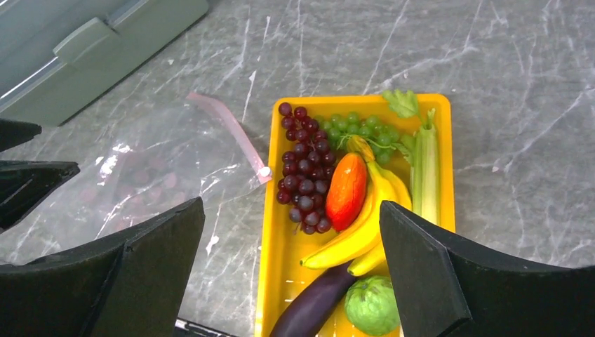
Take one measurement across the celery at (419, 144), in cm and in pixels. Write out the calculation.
Actual size ≈ 17.3 cm
Edge pixels: (406, 92), (439, 218)
Size in the image = sqrt((439 - 406)^2 + (218 - 92)^2) = 130 px
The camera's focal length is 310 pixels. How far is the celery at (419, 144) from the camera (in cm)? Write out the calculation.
Depth = focal length * actual size / size in the image = 310 * 17.3 / 130 = 41.3 cm
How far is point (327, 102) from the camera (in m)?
0.441
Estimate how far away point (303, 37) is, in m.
0.544
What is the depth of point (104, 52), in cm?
51.4
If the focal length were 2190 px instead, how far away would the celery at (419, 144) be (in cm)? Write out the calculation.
Depth = focal length * actual size / size in the image = 2190 * 17.3 / 130 = 291.4 cm
